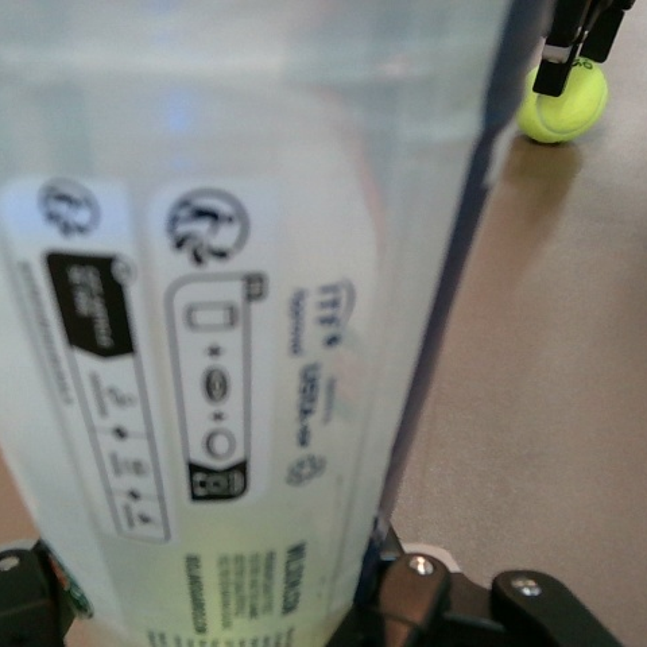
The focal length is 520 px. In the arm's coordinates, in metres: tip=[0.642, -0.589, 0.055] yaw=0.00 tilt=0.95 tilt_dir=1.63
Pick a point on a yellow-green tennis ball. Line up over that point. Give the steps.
Yellow-green tennis ball: pixel (550, 120)
Going straight down, the gripper lands at: (247, 599)
Gap right in the image ≈ 0.242 m
Gap up in the image ≈ 0.331 m
Image right, in the arm's axes = (cos(yaw), sin(yaw)) = (cos(0.00), sin(0.00)) = (1.000, 0.000)
Image up, in the arm's axes = (-sin(yaw), cos(yaw)) = (0.000, 1.000)
Move = gap right × image right + gap up × image up = 0.242 × (1.000, 0.000) + 0.331 × (0.000, 1.000) = (0.242, 0.331) m
Goal = tip + move = (0.642, -0.589) + (0.242, 0.331) = (0.884, -0.258) m
Length of the move = √(0.242² + 0.331²) = 0.410 m
Already lined up (within 0.02 m)? 0.410 ≥ 0.02, so no
